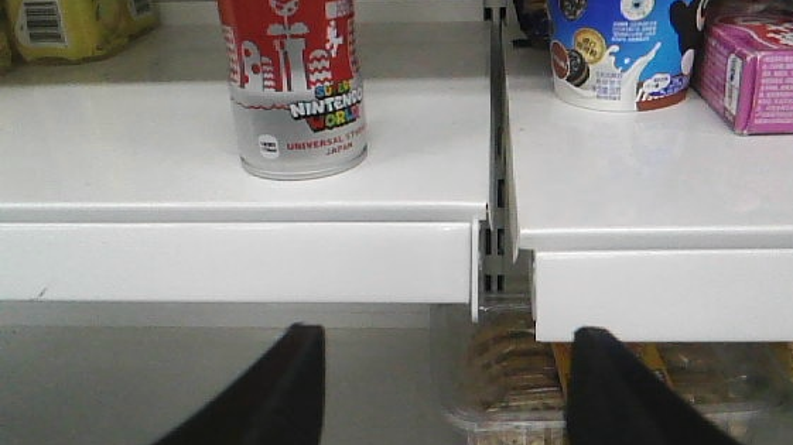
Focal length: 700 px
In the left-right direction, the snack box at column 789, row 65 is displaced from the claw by 0.137 m to the right.
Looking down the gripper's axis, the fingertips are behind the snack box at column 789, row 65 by 0.180 m.
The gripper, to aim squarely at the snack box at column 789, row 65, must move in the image up.
